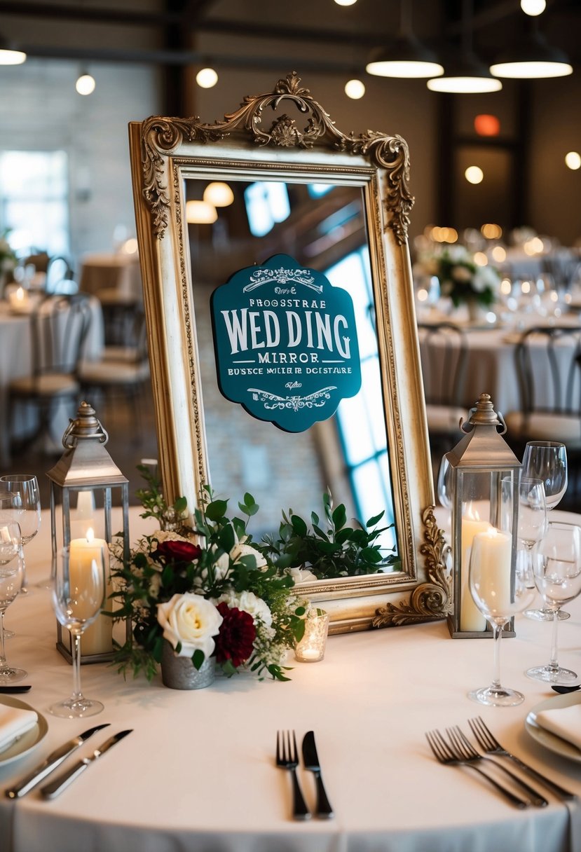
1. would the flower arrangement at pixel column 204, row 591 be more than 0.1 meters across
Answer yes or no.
yes
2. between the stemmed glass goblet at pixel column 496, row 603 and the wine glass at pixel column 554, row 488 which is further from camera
wine glass
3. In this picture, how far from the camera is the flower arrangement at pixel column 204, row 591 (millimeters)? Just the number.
1518
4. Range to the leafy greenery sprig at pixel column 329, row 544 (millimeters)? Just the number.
1697
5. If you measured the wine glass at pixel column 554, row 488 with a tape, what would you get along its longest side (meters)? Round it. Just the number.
0.24
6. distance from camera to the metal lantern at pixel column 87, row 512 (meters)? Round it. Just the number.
1.61
